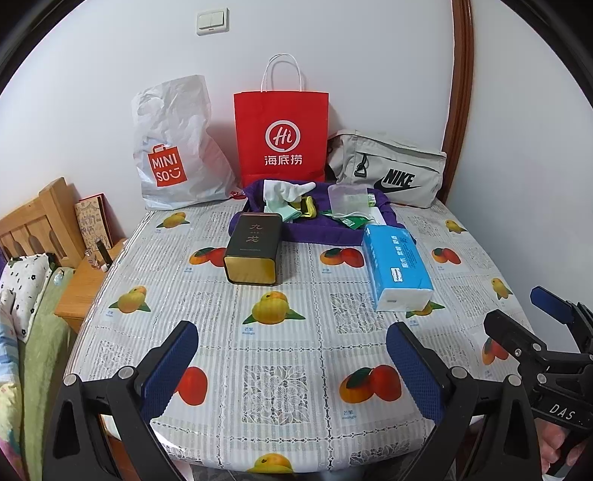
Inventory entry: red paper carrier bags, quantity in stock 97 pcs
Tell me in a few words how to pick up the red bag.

Lift it gently by its handles.

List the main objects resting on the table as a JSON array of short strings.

["white plastic bag", "red paper bag", "light grey Nike bag", "purple cloth container with small items", "thick black book-like object", "blue and white box"]

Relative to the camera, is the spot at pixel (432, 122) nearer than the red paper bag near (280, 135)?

No.

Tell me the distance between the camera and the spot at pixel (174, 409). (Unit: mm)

Approximately 195 millimeters.

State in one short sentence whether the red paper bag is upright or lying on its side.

The red paper bag is standing upright.

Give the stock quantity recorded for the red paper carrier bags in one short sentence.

The recorded stock quantity is 97 pcs.

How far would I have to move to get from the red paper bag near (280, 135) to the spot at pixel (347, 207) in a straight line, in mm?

Approximately 246 millimeters.

